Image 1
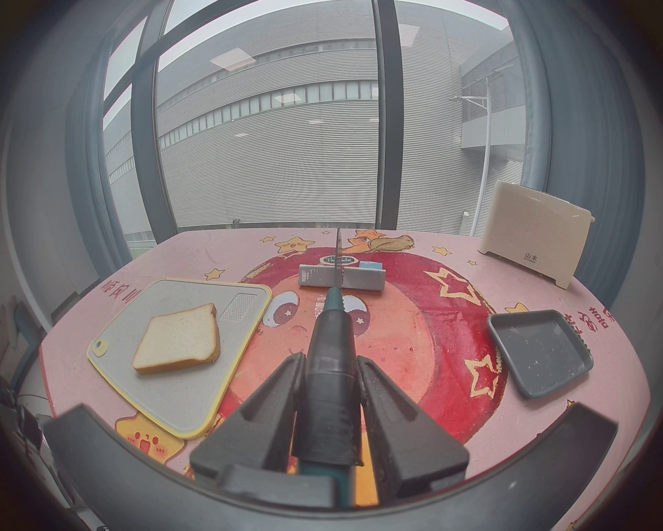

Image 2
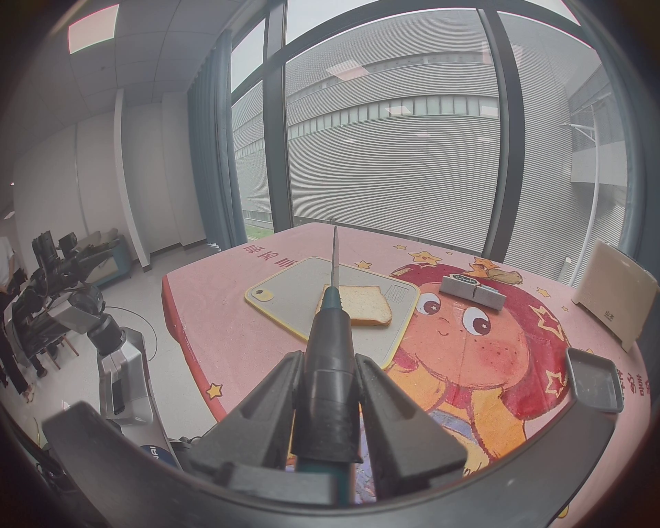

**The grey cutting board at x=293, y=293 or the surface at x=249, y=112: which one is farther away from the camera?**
surface at x=249, y=112

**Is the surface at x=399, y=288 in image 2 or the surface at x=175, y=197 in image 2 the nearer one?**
surface at x=399, y=288 in image 2

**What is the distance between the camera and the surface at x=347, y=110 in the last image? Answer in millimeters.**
840

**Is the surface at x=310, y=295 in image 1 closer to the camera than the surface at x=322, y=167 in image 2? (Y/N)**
Y.

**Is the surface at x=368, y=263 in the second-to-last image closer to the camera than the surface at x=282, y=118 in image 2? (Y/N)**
Y.

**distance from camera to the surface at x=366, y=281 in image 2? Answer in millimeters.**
312

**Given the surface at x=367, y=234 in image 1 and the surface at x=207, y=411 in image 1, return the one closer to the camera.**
surface at x=207, y=411 in image 1

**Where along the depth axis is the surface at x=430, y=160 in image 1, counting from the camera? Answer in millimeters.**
613

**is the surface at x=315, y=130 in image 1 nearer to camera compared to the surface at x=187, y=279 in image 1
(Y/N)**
N.

